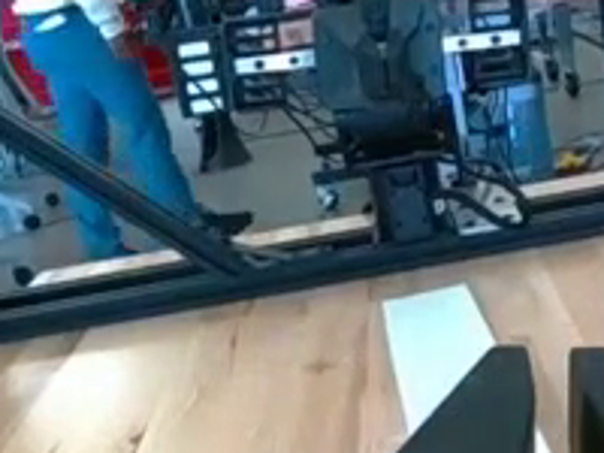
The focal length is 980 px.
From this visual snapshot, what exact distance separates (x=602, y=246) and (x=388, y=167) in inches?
6.78

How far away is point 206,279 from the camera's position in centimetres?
78.3

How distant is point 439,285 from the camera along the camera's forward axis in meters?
0.708

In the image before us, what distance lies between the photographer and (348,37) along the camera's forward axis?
592 mm

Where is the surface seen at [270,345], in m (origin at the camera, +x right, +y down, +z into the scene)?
(-0.019, 0.080, 0.671)

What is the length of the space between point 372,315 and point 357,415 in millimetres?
142

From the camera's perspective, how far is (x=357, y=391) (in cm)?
57.4

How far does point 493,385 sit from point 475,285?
0.610 meters

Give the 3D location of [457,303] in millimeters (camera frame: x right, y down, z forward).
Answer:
(107, 53, 665)

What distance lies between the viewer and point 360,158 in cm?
75.0

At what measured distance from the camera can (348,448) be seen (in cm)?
51.3

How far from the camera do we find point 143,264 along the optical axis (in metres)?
0.840

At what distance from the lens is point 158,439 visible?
0.573m

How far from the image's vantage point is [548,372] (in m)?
0.538

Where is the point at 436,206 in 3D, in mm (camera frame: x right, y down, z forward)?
(107, -15, 767)
